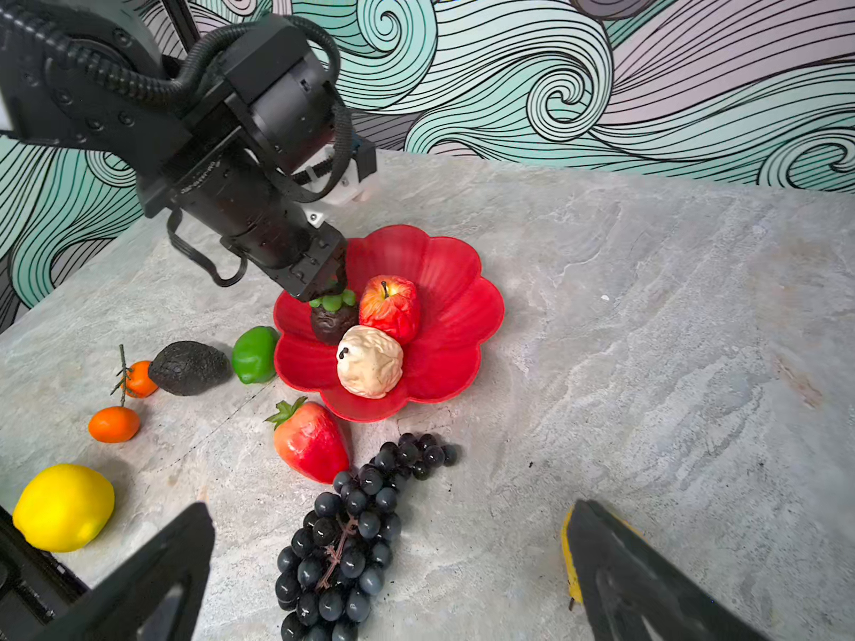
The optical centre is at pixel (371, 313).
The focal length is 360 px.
Give three numbers, x, y, z, in millimeters: the position of the lemon relative to the camera, with axes x right, y down, z forward.
(-285, 157, 314)
pos of the avocado relative to cam, x right, y down, z forward, in millimeters
(-219, 53, 392)
Output the position of the red apple relative to the camera: x, y, z in millimeters, axes x right, y down, z forward.
(1, -7, 372)
Tell me the coordinates of the lime in the camera's frame of reference, where the axes are x right, y down, z forward, in millimeters.
(-148, 41, 393)
